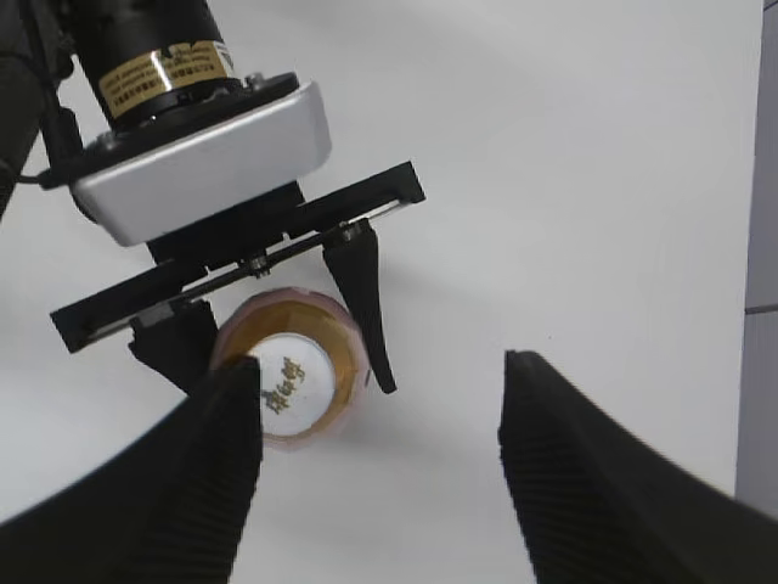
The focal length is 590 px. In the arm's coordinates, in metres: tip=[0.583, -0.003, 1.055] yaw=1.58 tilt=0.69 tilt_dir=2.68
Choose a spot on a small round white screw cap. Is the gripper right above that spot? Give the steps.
Small round white screw cap: pixel (292, 387)
Where the gripper would land: (311, 390)
Error right in the image ≈ -0.005 m
Error up in the image ≈ 0.001 m
Image right, in the arm's axes = (cos(yaw), sin(yaw)) = (cos(1.58), sin(1.58)) = (-0.009, 1.000)
Image up, in the arm's axes = (-sin(yaw), cos(yaw)) = (-1.000, -0.009)
Move = error right × image right + error up × image up = -0.005 × (-0.009, 1.000) + 0.001 × (-1.000, -0.009) = (-0.001, -0.005) m
Goal = tip + move = (0.583, -0.003) + (-0.001, -0.005) = (0.582, -0.008) m
Length of the move = √((-0.001)² + (-0.005)²) = 0.005 m
Lined up (within 0.02 m)? 0.005 < 0.02, so yes
